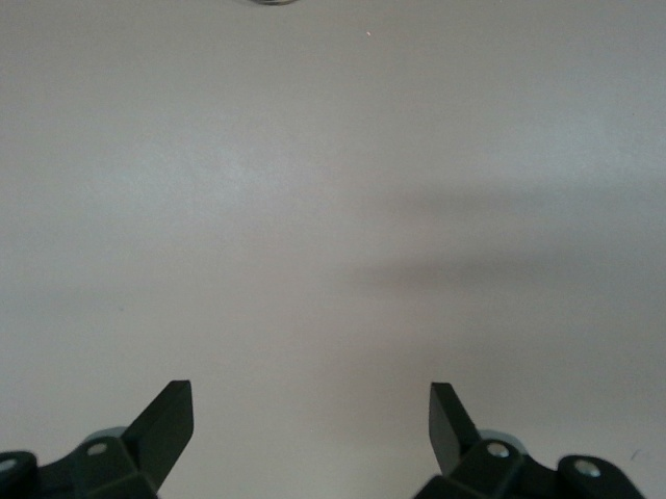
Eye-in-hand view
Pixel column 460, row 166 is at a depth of 0.514 m.
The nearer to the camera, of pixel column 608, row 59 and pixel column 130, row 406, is pixel column 608, row 59.
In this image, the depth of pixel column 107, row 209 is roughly 0.543 m.
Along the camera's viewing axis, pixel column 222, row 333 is 0.566 m out.
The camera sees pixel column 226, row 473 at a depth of 0.598 m.
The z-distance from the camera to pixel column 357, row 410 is 0.577 m.
